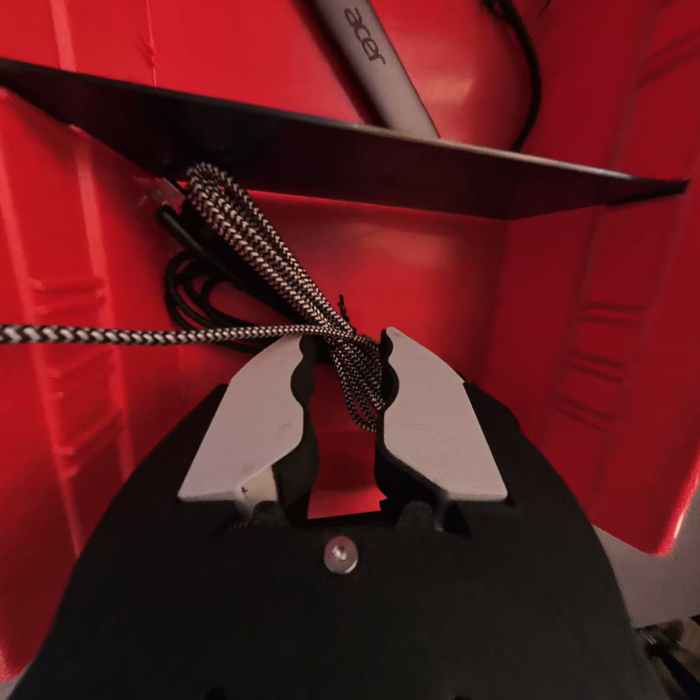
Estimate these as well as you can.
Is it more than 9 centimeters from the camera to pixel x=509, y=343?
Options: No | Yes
Yes
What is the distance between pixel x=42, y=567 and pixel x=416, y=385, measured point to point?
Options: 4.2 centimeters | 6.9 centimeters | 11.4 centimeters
11.4 centimeters
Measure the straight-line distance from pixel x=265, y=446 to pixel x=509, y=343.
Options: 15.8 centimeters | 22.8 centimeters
15.8 centimeters
